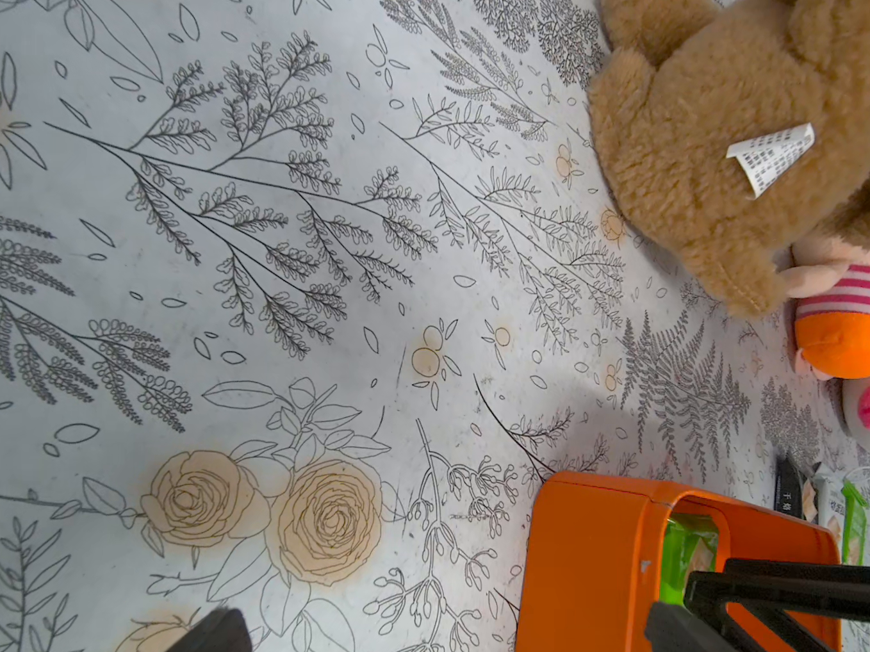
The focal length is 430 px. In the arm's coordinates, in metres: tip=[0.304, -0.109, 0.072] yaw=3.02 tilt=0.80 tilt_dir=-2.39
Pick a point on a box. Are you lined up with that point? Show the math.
Box: pixel (580, 591)
Where the gripper would land if lowered straight down: (333, 556)
Offset right in the picture: about 0.088 m
Offset up in the picture: about -0.017 m
Picture right, in the arm's axes = (cos(yaw), sin(yaw)) = (cos(3.02), sin(3.02)) = (-0.993, 0.121)
Picture up, in the arm's axes = (-sin(yaw), cos(yaw)) = (-0.121, -0.993)
Move = offset right * picture right + offset up * picture up = 0.088 * (-0.993, 0.121) + (-0.017) * (-0.121, -0.993) = (-0.085, 0.028) m
Goal = tip + move = (0.304, -0.109) + (-0.085, 0.028) = (0.219, -0.081) m
Length of the move = sqrt((-0.085)^2 + 0.028^2) = 0.089 m
Lined up (within 0.02 m)? 0.089 >= 0.02, so no
